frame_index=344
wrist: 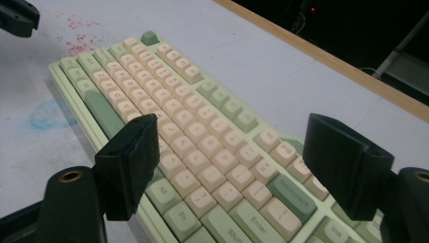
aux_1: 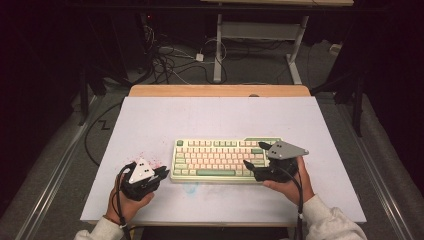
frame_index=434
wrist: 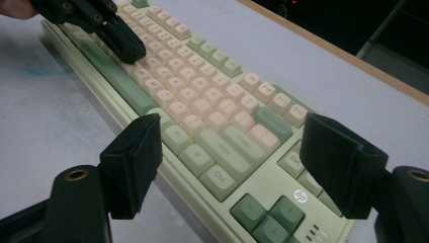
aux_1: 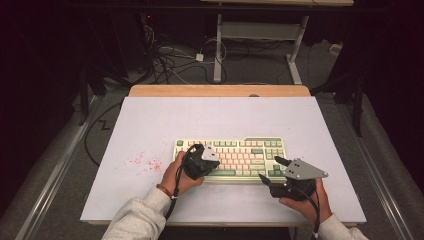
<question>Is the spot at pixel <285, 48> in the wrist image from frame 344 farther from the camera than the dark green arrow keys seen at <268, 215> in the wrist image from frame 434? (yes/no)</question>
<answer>yes</answer>
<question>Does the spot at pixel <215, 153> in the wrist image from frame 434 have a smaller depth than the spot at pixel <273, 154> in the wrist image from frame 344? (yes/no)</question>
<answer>yes</answer>
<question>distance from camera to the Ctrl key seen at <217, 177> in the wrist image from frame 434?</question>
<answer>roughly 15.3 cm</answer>
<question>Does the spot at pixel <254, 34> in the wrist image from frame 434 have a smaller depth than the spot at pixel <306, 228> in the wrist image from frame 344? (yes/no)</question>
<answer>no</answer>
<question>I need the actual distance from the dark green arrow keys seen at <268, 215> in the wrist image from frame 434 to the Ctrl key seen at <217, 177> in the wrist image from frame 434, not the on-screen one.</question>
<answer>roughly 4.1 cm</answer>
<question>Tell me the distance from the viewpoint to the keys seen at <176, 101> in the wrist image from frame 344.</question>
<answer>roughly 22.1 cm</answer>
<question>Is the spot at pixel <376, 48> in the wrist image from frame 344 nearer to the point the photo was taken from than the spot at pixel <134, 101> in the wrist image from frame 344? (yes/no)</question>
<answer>no</answer>
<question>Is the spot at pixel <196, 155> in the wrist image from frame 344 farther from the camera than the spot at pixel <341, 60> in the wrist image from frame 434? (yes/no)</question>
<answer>no</answer>
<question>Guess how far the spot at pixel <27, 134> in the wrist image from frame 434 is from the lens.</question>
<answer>roughly 17.8 cm</answer>
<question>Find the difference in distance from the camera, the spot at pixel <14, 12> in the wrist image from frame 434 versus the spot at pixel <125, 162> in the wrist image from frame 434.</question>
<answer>roughly 12.1 cm</answer>
